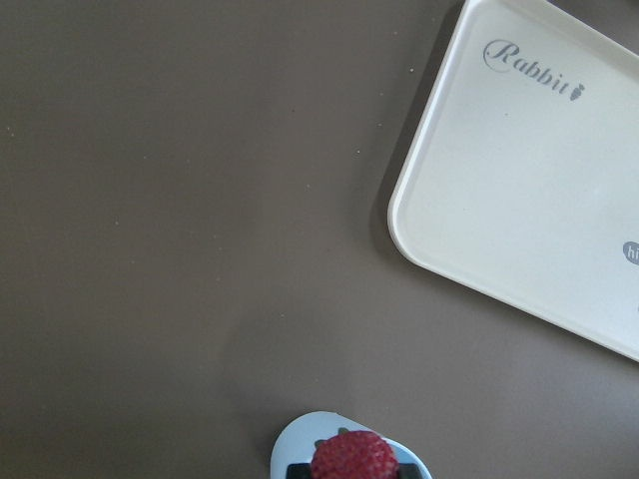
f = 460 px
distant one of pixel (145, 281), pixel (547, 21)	Pixel (547, 21)
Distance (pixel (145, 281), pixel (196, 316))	35 mm
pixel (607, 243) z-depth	348 mm
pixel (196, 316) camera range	274 mm
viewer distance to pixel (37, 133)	261 mm
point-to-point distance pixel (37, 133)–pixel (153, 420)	175 mm
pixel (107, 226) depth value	266 mm
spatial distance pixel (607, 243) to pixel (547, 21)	174 mm
